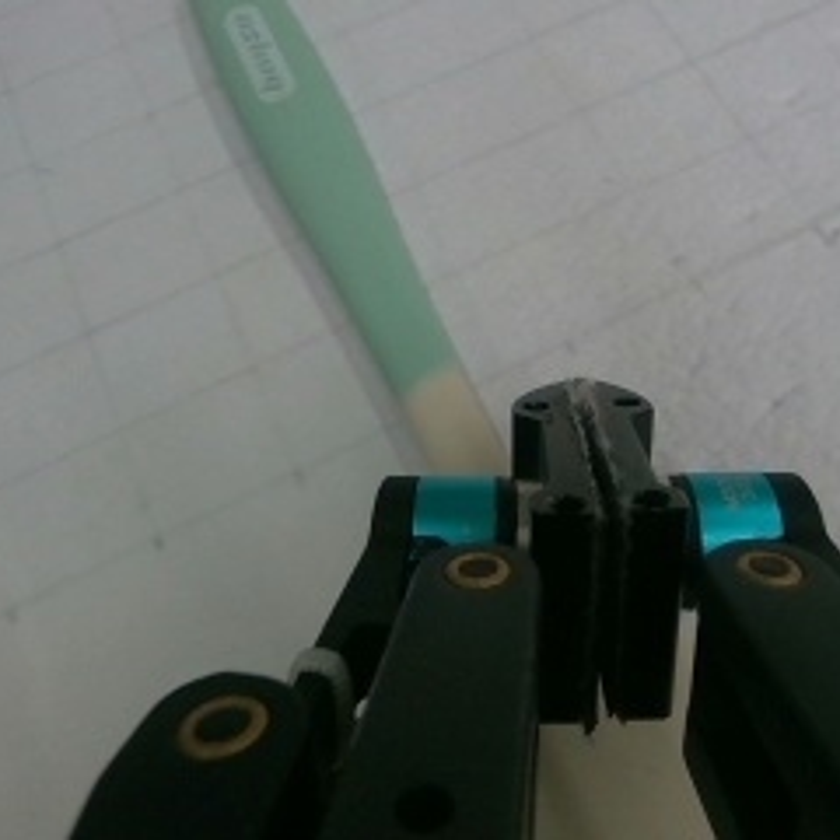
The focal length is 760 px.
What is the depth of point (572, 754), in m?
0.105
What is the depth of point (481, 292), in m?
0.128
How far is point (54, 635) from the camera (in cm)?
11.4
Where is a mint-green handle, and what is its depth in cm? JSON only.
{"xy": [281, 96], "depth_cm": 14.4}
